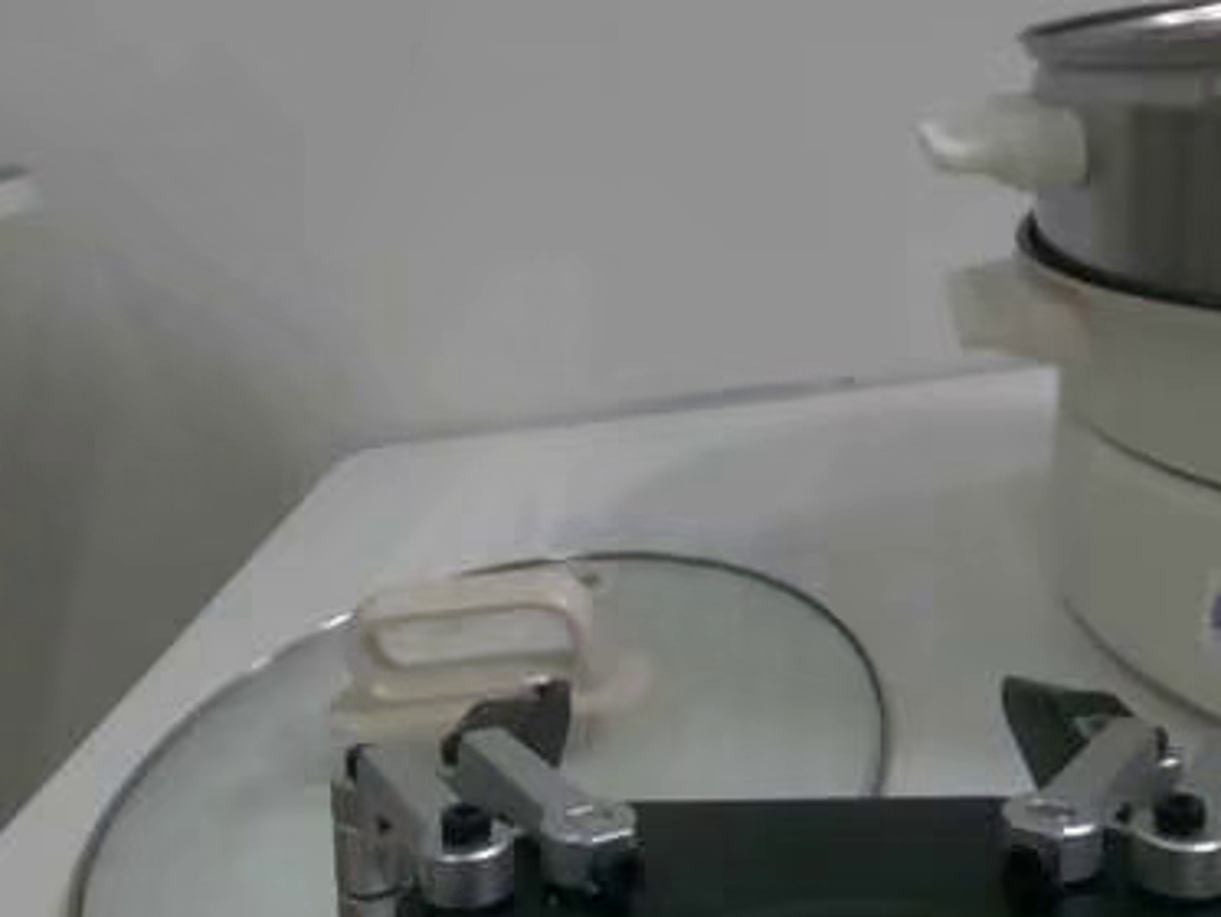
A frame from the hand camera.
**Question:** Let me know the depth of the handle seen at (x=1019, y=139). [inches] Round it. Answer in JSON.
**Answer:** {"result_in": 13}

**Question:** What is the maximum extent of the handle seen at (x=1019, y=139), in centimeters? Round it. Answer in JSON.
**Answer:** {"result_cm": 5}

